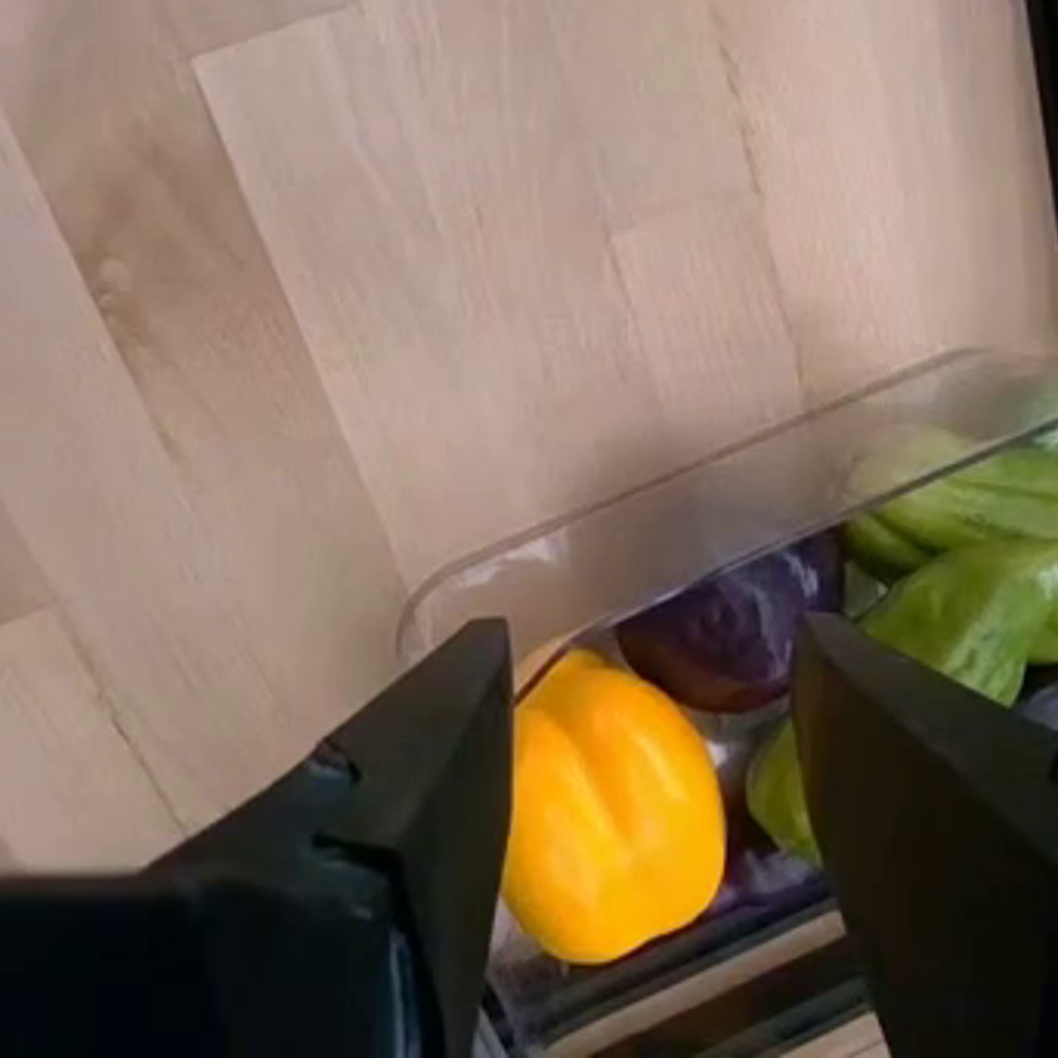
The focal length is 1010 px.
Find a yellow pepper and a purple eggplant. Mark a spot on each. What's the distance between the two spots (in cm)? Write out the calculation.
Yellow pepper: at (617, 815), depth ≈ 27.2 cm
Purple eggplant: at (706, 645), depth ≈ 28.4 cm
Gap across the image ≈ 5.1 cm
Depth gap = 28.4 − 27.2 = 1.2 cm
Straight-line distance = √(gap across the image² + depth gap²) = √(5.1² + 1.2²) = 5.2 cm
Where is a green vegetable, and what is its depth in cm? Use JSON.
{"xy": [1028, 496], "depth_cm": 29.5}
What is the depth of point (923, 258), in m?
0.324
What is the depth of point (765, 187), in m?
0.305
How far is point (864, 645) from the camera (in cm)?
9.7
